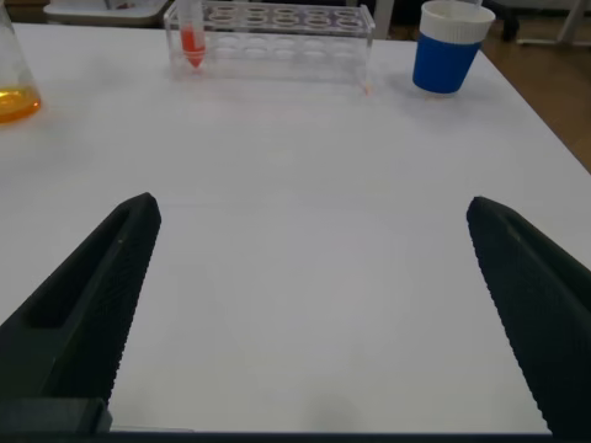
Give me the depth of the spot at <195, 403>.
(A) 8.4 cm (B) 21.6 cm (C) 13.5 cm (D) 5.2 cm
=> B
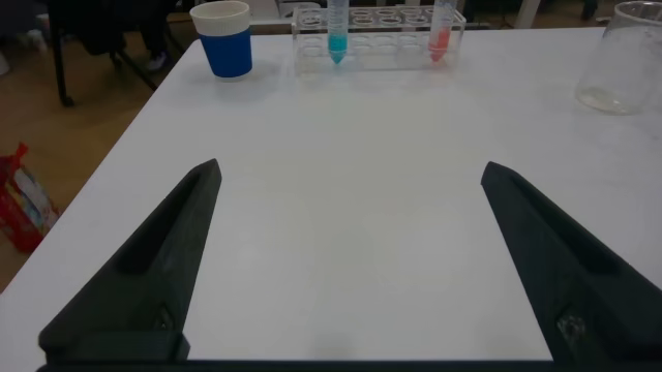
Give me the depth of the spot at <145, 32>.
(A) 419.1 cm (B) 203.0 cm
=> B
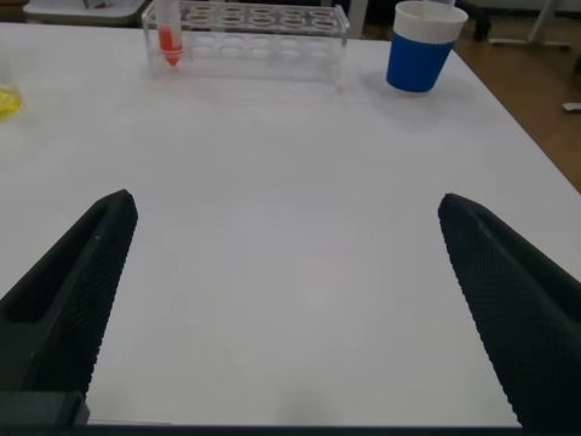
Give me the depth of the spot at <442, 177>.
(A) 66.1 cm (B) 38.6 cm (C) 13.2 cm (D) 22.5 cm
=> B
